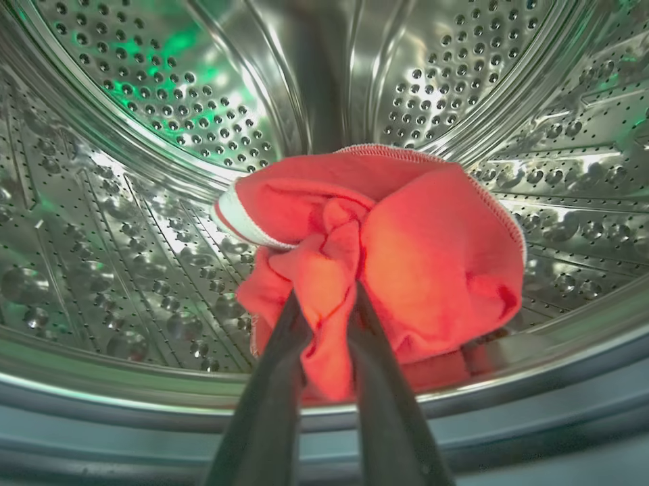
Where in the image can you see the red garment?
(395,256)

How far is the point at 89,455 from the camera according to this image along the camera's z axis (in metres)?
0.14

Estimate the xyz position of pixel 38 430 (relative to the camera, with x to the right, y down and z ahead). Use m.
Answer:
(-0.120, 0.079, 0.134)

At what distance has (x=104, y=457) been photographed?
0.14 m

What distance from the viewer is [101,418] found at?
14.6 cm

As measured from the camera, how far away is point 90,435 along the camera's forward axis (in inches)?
5.58

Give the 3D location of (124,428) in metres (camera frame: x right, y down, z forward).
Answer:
(-0.090, 0.084, 0.147)

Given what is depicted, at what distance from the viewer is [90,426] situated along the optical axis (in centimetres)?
14.4

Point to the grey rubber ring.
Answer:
(570, 432)

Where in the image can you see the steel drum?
(98, 169)

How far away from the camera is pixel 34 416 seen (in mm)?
136

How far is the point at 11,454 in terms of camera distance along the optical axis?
0.13 metres

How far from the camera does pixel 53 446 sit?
13.4cm
